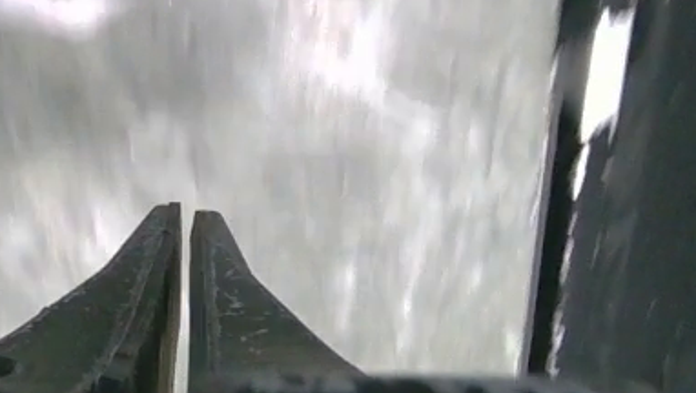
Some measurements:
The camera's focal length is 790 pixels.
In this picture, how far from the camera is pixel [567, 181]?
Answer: Roughly 22.2 centimetres
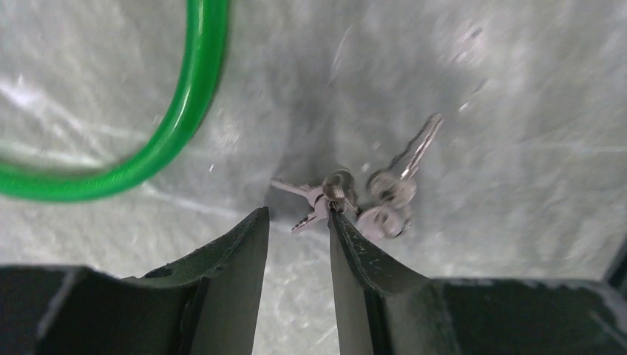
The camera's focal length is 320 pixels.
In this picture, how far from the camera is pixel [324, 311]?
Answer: Roughly 18.8 centimetres
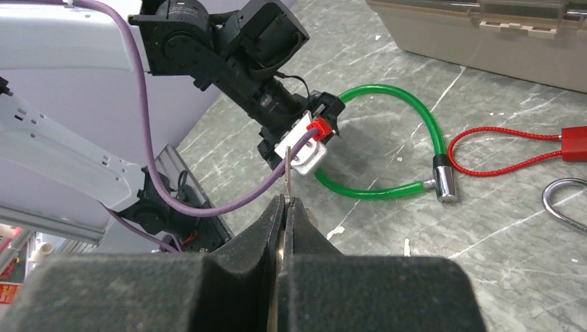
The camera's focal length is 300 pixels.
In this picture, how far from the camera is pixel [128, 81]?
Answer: Roughly 66.4 centimetres
